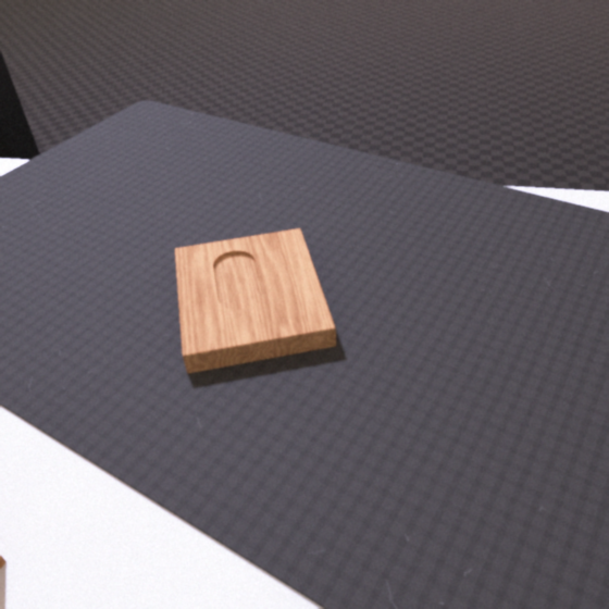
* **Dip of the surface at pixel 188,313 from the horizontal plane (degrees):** 0°
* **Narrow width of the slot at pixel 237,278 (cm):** 2.9 cm
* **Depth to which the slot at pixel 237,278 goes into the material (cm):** 0.3 cm
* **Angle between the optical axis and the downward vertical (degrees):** 48°
